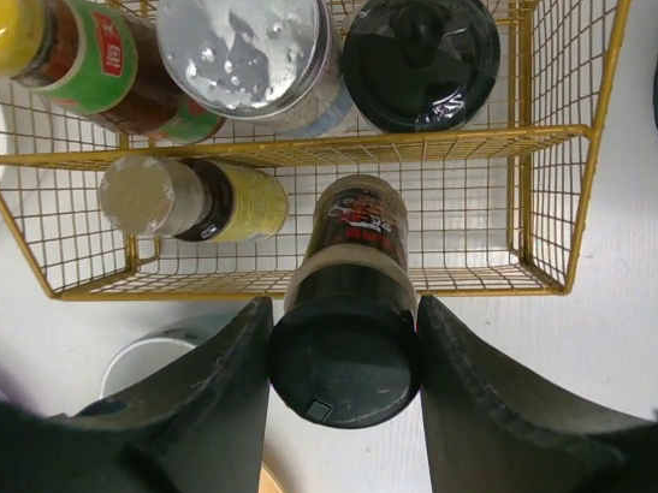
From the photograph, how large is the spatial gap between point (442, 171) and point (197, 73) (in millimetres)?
205

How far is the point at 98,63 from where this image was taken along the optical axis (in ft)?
0.598

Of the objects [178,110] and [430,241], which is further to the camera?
[430,241]

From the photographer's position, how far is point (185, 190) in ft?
0.625

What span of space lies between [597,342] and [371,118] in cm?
24.8

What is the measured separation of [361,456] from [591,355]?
0.180 meters

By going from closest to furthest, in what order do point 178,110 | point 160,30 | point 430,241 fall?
point 160,30 → point 178,110 → point 430,241

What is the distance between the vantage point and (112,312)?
0.399 metres

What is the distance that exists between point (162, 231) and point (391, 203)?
0.282 ft

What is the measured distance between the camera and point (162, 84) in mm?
225

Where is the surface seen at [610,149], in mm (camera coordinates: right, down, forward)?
(185, -64, 331)

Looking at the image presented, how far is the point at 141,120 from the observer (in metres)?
0.228

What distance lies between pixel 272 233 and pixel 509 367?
0.231 meters

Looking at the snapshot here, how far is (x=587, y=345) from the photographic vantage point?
0.350 metres

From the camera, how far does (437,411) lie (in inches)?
4.38

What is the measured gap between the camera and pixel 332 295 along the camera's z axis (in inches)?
5.11

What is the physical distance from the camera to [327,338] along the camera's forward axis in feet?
0.414

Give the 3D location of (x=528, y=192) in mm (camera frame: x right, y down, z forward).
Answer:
(127, -34, 323)

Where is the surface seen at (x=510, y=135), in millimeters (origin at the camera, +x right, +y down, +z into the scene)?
(70, -43, 195)

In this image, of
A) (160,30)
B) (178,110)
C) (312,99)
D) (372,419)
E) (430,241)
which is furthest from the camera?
(430,241)

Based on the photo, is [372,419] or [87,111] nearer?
[372,419]

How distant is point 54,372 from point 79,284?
0.165 m

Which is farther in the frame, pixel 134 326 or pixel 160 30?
pixel 134 326
